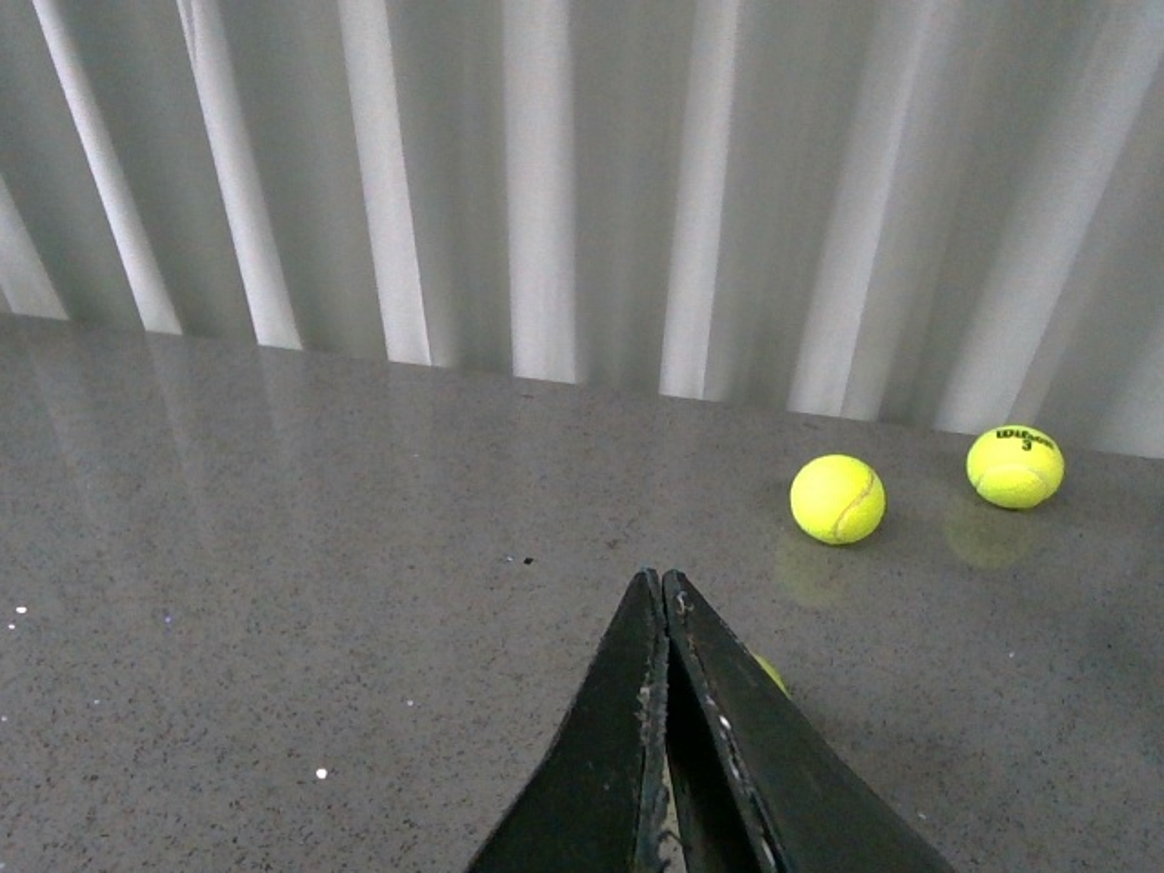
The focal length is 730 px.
Query: Grasp planning: width of the yellow tennis ball seen at 839,491?
Result: 66mm
